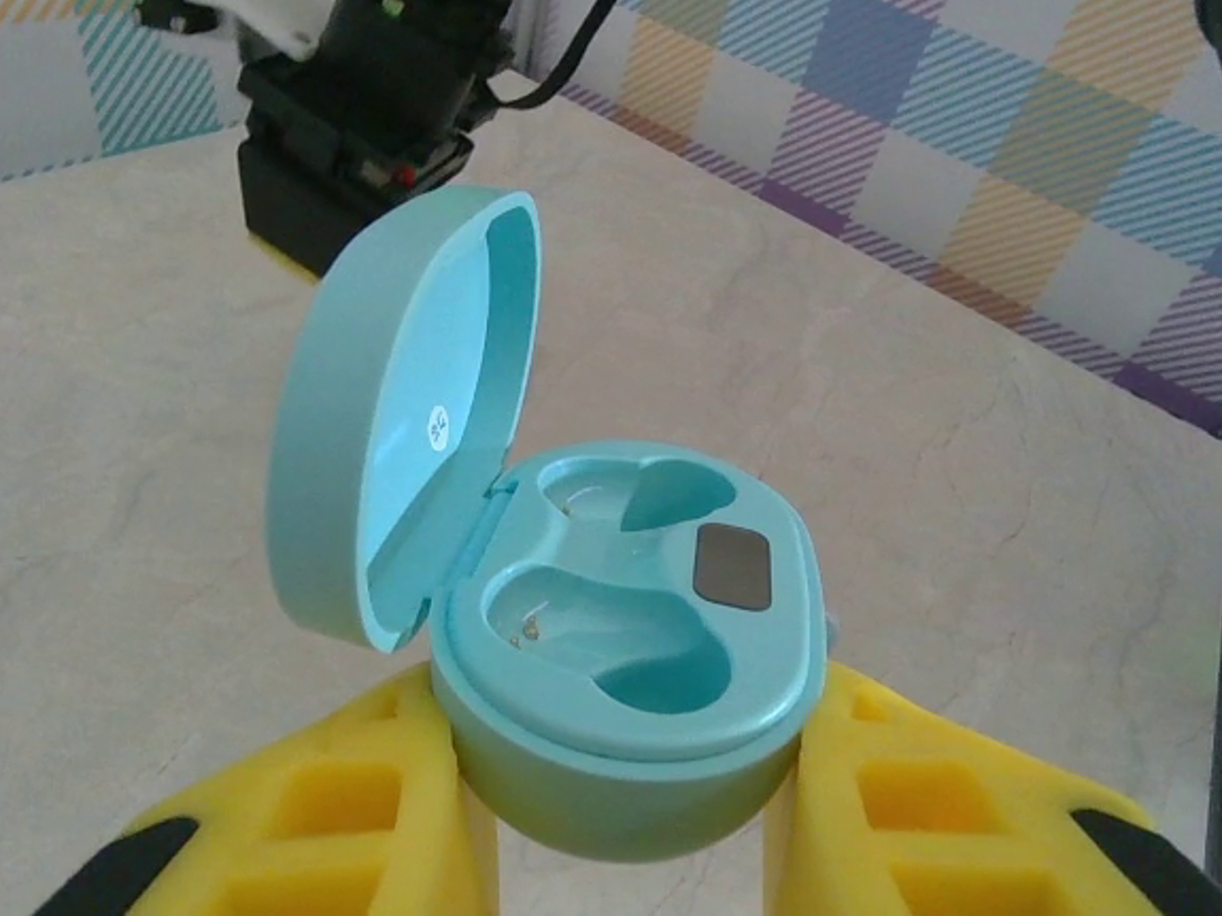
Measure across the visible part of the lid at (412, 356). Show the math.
True size ≈ 4.6 cm
Opposite edges: (342, 639), (455, 185)
Apparent size = √((455 − 342)² + (639 − 185)²) = 468 px
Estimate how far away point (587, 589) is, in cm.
8.8
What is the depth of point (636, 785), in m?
0.07
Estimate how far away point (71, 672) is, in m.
0.29
